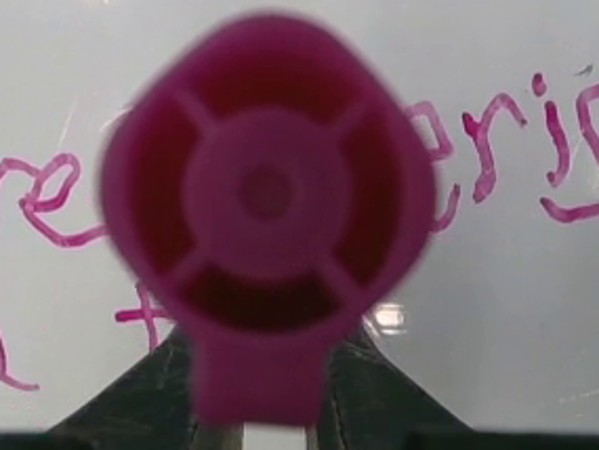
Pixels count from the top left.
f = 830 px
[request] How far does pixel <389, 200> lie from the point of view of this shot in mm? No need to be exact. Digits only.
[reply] 74
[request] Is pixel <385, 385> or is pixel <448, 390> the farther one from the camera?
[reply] pixel <448, 390>
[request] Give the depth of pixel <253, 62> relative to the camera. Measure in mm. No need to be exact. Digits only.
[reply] 75
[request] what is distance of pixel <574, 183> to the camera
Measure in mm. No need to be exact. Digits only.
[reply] 168
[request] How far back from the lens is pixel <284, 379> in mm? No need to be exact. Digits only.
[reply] 80
